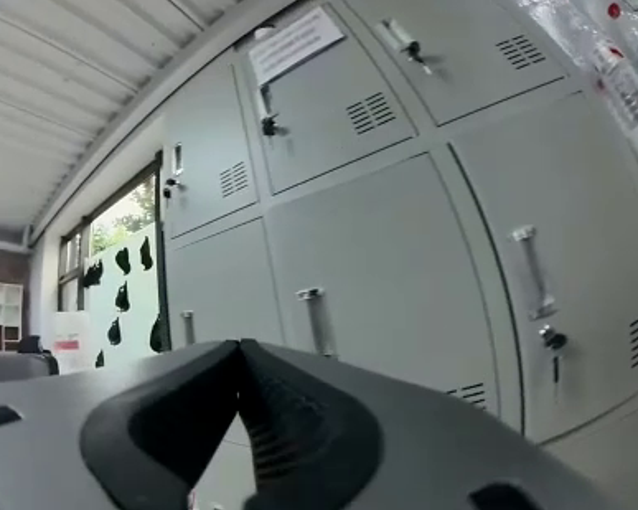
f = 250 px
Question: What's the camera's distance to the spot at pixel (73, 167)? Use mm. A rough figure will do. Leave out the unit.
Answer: 1665

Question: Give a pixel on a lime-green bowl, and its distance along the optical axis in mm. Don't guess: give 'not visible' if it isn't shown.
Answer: not visible

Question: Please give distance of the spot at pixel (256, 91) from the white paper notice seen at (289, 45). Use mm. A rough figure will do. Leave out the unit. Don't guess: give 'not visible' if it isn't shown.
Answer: 138

